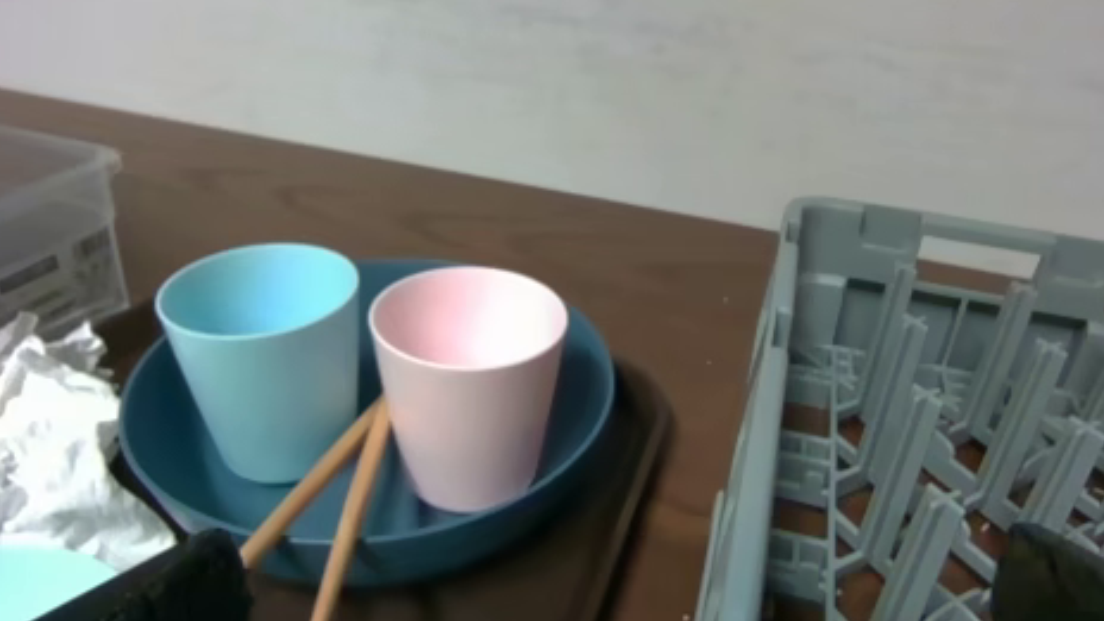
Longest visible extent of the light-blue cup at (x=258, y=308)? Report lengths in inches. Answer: It's 3.9 in long.
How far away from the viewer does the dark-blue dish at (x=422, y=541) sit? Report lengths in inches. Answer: 10.4 in.
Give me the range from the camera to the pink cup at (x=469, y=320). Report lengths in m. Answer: Roughly 0.327 m.
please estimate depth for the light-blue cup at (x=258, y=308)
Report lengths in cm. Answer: Looks like 33.2 cm.
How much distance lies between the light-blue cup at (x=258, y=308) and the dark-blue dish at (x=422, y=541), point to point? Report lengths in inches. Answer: Somewhere around 5.4 in.
